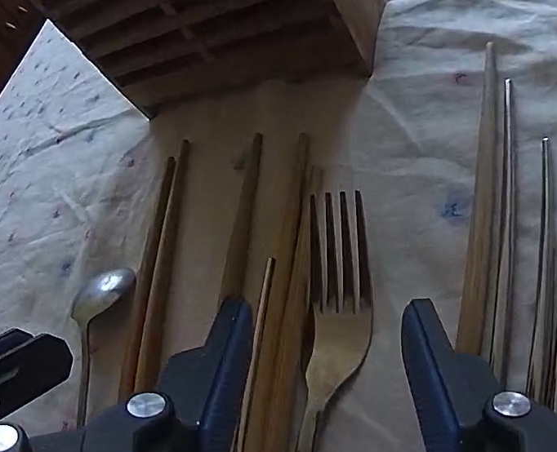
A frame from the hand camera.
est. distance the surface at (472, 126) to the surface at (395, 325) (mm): 77
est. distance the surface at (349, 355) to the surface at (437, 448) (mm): 69
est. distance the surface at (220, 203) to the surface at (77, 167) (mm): 131
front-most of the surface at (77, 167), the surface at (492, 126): surface at (492, 126)
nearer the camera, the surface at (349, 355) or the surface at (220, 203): surface at (349, 355)
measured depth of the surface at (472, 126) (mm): 170
